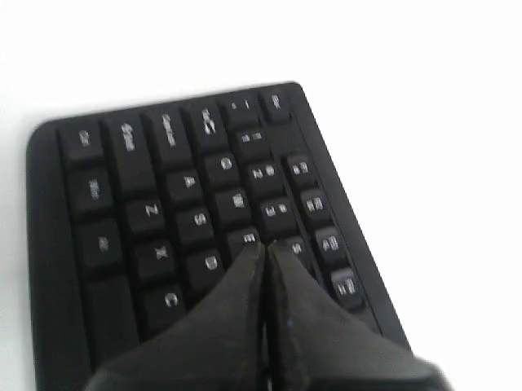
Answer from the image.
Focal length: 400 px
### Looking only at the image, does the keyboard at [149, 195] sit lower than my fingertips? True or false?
false

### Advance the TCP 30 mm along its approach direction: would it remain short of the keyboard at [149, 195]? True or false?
true

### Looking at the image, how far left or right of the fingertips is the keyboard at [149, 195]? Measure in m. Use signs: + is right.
-0.050

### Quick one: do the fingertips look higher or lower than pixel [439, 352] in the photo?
higher

